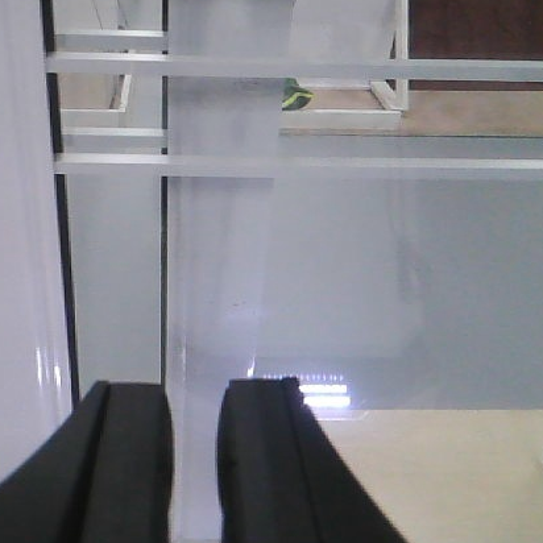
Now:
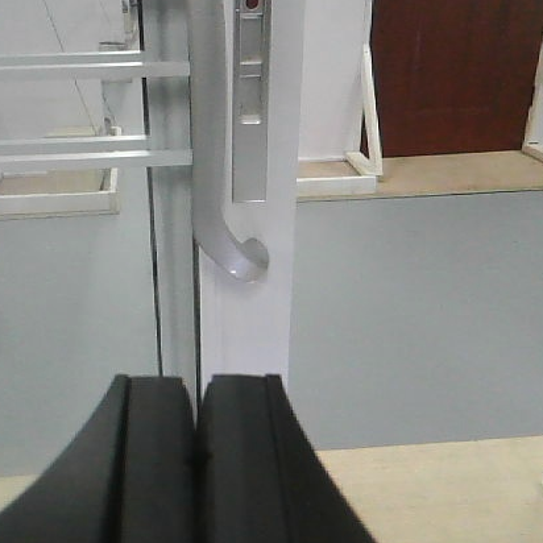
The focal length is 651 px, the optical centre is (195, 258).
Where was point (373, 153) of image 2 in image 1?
[400, 84]
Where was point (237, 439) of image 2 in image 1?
on the gripper
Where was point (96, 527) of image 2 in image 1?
on the gripper
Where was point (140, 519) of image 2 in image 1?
on the gripper
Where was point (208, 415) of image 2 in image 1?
on the gripper
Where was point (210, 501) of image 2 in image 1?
on the gripper
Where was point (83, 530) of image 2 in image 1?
on the gripper
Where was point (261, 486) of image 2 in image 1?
on the gripper
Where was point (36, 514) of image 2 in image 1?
on the gripper
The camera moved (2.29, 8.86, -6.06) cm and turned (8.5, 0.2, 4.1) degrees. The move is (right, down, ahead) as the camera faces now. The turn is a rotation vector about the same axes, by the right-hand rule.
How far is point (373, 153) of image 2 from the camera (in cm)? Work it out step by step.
Same point in image 1: (400, 84)
Lens distortion: small
With the camera's turn undone = (400, 84) rotated by (-8.5, -0.2, -4.1) degrees = (382, 171)
Disparity in y = 171 - 153 = 18 px
Pixels from centre = 171 - 258 = -87 px
Depth = (focal length · move down - pixels from centre · move ahead) / disparity = (651 · 8.86 - (-87) · (-6.06)) / 18 = (5767.86 - 527.22) / 18 = 5240.64 / 18 = 291.1 cm
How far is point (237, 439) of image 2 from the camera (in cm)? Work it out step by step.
Same point in image 1: it moves with the camera, so can't triangulate
Depth by eye ≈ 9.2 cm
